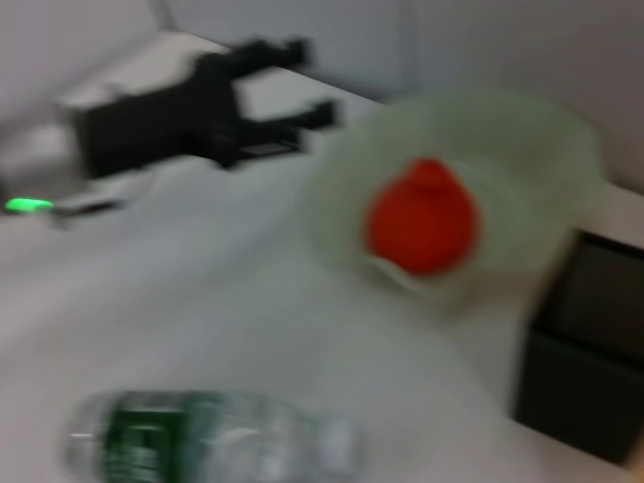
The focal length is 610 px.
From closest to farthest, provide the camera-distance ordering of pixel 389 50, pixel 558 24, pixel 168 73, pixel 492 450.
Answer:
1. pixel 492 450
2. pixel 558 24
3. pixel 389 50
4. pixel 168 73

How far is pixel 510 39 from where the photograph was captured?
49.8 cm

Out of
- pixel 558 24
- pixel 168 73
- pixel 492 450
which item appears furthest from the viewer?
pixel 168 73

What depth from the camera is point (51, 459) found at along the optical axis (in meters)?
0.420

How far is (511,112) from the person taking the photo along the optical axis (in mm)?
522

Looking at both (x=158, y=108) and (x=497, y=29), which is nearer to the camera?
(x=158, y=108)

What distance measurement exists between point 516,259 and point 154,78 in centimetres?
52.8

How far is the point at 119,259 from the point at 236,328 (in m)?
0.148

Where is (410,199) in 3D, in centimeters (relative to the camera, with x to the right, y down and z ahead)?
(5.9, -3.1, 44.2)

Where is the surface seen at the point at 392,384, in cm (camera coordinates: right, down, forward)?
(4.3, 9.5, 40.6)

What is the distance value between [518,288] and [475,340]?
2.14 inches

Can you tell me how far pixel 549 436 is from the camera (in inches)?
14.31

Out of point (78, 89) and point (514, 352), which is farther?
point (78, 89)

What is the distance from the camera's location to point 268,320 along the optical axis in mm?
463

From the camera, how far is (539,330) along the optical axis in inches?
11.79

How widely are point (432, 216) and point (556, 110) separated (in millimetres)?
156

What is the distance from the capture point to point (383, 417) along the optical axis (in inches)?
15.45

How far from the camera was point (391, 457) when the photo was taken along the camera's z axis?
0.374m

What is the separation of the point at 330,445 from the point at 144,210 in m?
0.307

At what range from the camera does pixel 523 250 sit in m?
0.461

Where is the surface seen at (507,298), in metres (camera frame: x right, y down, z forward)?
(0.127, 0.040, 0.436)

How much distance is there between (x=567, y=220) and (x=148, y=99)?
0.311 metres

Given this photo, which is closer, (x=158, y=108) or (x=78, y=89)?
(x=158, y=108)
